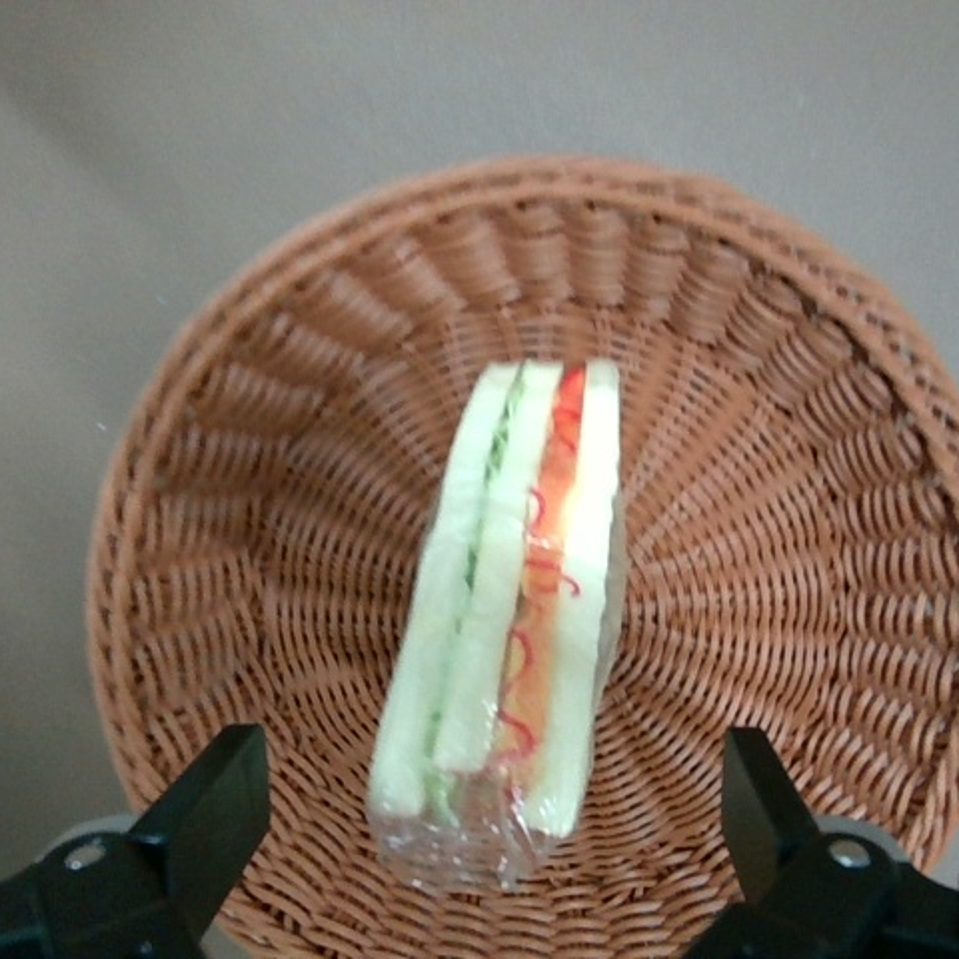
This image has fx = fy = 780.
<question>Does a rightward nudge carry the basket seen at (824,502) away from the centre or toward the centre of the image?</question>
<answer>away from the centre</answer>
<question>Which side edge of the image, left or right, would the basket seen at (824,502) reach if pushed sideways along the longest route out?</question>
<answer>left</answer>
